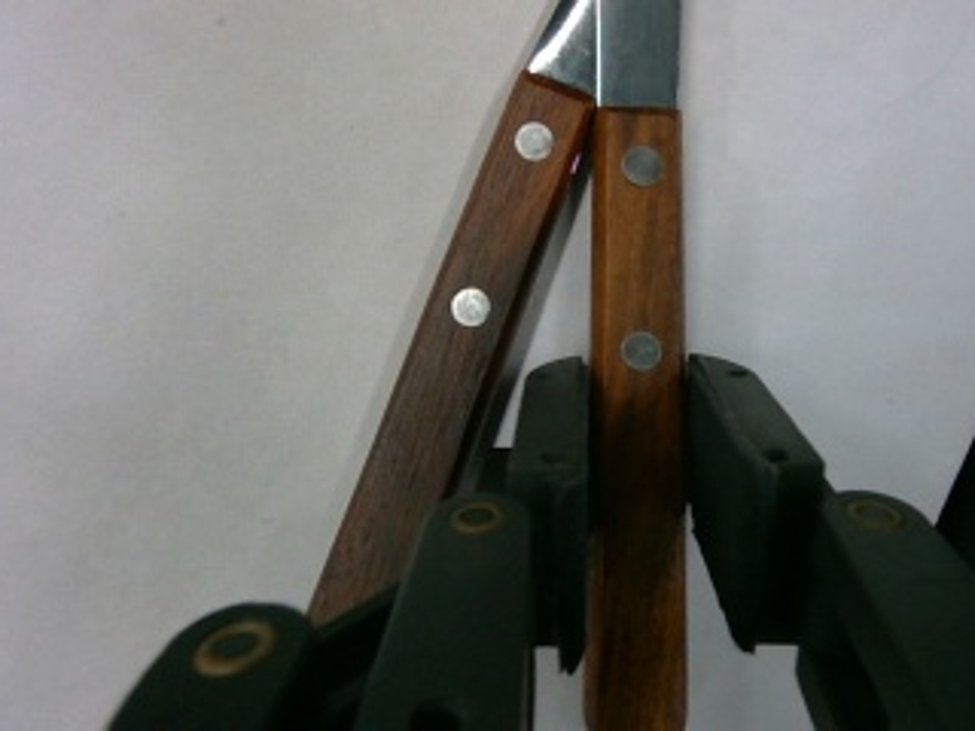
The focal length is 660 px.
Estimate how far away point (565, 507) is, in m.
0.07
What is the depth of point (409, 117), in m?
0.11
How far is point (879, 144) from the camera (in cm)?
11.1
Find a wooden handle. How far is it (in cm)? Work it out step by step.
Pixel: (449, 385)
Opposite edges: (413, 345), (509, 382)
Size in the image = √((509 − 413)² + (382 − 345)²) = 103 px
Actual size ≈ 1.6 cm
Depth = focal length × actual size / size in the image = 660 × 1.6 / 103 = 10.3 cm
